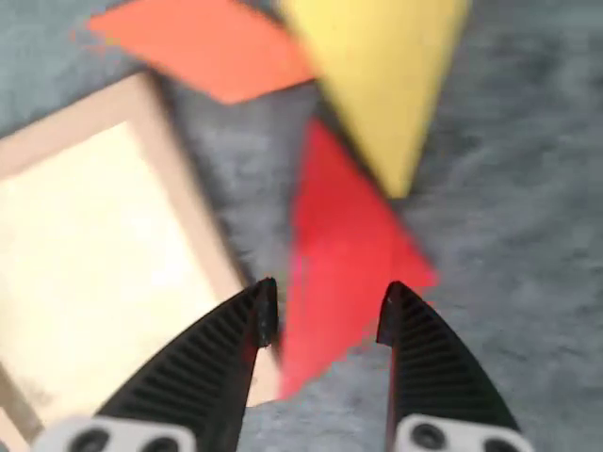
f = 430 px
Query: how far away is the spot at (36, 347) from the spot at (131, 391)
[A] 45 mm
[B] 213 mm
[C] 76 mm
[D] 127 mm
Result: D
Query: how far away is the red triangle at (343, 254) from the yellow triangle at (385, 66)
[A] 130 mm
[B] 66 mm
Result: B
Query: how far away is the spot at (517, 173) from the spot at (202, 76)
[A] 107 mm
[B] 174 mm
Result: A
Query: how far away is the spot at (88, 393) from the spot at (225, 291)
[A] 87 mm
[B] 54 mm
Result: A
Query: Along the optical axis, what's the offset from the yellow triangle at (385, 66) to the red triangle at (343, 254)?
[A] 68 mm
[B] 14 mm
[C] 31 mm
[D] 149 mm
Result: C
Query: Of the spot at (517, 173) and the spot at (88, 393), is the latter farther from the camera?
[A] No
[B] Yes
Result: B
